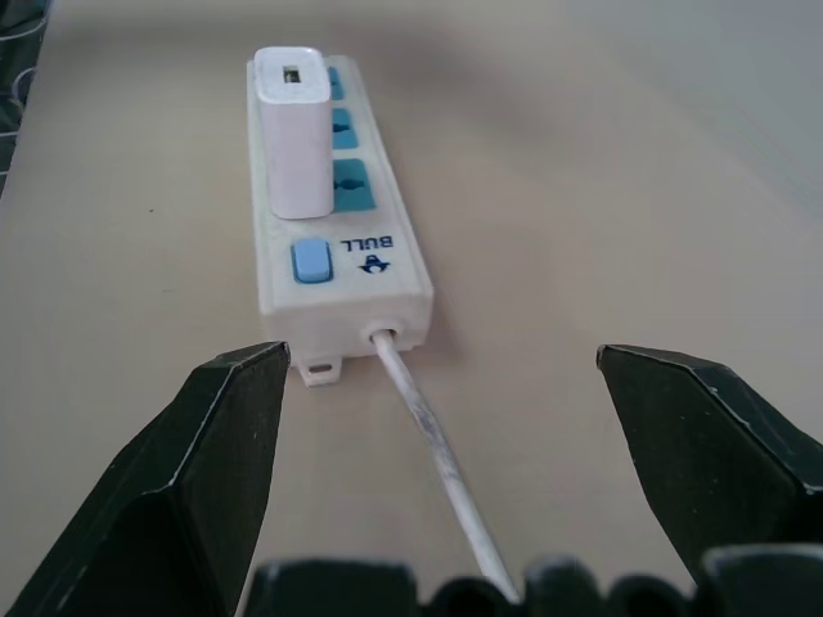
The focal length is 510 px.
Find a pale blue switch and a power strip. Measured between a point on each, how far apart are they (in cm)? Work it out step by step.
Pale blue switch: at (310, 251), depth ~ 17.4 cm
Power strip: at (341, 275), depth ~ 17.3 cm
Gap in the image plane ~ 1.4 cm
Depth gap = 17.4 - 17.3 = 0.1 cm
Distance = sqrt(gap in the image plane**2 + depth gap**2) = sqrt(1.4**2 + 0.1**2) = 1.4 cm
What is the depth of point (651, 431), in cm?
8.4
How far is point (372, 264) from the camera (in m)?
0.178
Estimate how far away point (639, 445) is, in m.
0.088
